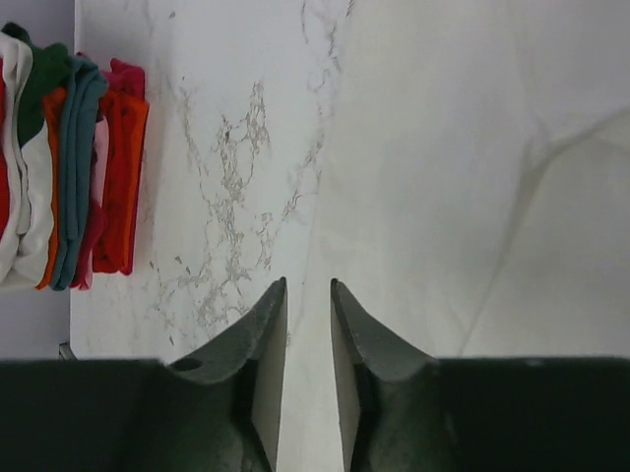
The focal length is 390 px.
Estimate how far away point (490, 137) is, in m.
0.17
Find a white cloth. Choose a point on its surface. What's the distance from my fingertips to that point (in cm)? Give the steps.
Where the fingertips would meet: at (308, 290), depth ~ 14.9 cm
White cloth: at (16, 54), depth ~ 30.3 cm
Forward = object depth - fingertip depth = 30.3 - 14.9 = 15.4 cm
Right of the fingertips ~ -23.4 cm
Down from the fingertips ~ -16.6 cm
Straight-line distance = sqrt(forward**2 + right**2 + down**2) = sqrt(15.4**2 + (-23.4)**2 + (-16.6)**2) = 32.6 cm
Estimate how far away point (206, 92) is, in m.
0.32
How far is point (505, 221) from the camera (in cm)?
17.0
